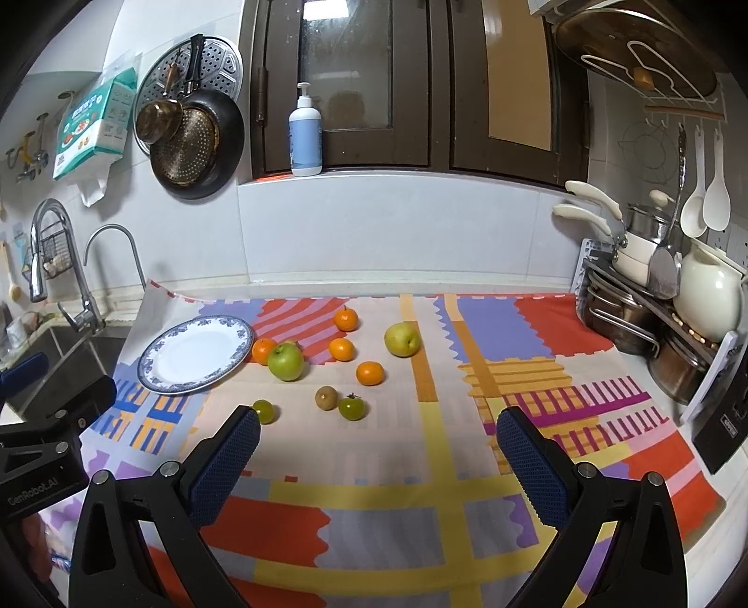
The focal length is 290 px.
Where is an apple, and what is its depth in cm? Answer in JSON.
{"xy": [285, 361], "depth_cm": 35.1}
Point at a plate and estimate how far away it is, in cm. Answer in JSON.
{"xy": [154, 370], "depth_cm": 35.9}
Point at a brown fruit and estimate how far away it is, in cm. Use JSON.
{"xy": [326, 398], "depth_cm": 32.1}
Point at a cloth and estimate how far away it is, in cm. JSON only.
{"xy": [374, 505], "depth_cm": 22.4}
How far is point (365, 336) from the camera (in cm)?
46.5
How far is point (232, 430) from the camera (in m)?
0.083
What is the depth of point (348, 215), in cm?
49.8
